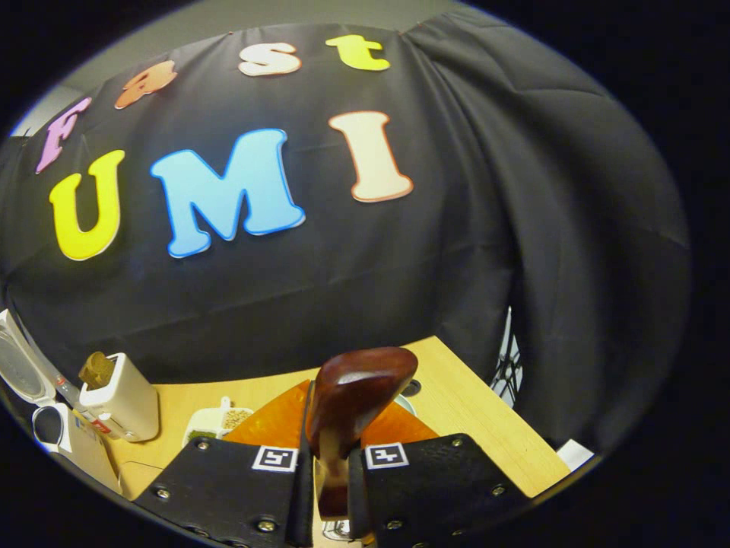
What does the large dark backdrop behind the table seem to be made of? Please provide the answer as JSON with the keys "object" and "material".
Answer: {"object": "backdrop", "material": "fabric"}
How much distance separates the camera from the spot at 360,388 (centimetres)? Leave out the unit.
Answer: 6.1
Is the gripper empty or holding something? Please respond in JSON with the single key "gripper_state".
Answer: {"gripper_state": "holding something"}
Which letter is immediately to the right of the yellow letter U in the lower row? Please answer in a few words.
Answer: The blue letter M
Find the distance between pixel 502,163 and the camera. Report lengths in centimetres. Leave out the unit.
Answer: 53.4
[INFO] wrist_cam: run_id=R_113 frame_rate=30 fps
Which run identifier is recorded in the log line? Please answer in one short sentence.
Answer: The recorded run identifier is R_113.
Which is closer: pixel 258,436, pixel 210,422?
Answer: pixel 258,436
